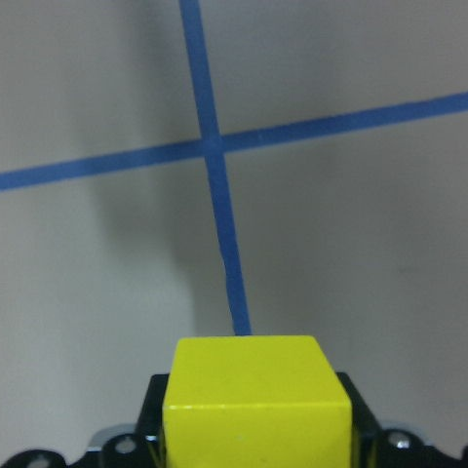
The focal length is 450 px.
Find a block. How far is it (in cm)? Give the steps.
Pixel: (253, 402)
Edge pixels: (164, 402), (349, 402)
Apparent size = 349 - 164 = 185 px
Real size ~ 4.9 cm
Distance = focal length * real size / apparent size = 450 * 4.9 / 185 = 11.9 cm
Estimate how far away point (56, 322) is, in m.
0.255
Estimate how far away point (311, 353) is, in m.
0.149
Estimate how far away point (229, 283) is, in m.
0.251
